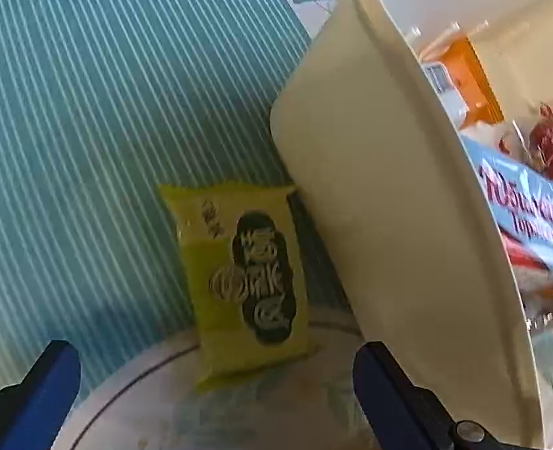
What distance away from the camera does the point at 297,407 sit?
0.149m

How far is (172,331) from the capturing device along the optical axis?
13.6 centimetres

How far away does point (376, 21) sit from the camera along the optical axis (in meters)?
0.083

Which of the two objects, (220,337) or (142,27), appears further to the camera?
(142,27)

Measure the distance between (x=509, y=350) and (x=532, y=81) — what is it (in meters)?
0.248

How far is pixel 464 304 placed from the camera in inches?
3.92

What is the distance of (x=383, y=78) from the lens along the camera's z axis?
9.2cm

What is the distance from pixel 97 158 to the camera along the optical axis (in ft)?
0.441

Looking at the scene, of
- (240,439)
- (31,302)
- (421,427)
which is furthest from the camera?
(240,439)

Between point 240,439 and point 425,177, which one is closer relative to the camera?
point 425,177

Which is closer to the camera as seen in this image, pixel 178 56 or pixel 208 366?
pixel 208 366

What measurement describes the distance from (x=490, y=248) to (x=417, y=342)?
0.055m

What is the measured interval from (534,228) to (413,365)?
0.257 feet

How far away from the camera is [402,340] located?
0.135 meters

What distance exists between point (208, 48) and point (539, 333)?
196 mm

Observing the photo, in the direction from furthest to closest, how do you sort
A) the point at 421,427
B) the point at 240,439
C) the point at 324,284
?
the point at 324,284
the point at 240,439
the point at 421,427

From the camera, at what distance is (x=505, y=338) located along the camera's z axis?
88 mm

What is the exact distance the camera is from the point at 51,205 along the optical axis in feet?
0.413

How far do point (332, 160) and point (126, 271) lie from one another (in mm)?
79

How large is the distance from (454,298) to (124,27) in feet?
0.513

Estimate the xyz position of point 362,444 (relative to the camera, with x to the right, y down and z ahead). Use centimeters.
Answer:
(4.1, 9.5, 15.8)

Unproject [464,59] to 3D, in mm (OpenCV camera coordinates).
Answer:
(109, -92, 199)

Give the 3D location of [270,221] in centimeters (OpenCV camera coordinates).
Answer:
(-0.2, -0.1, 14.0)
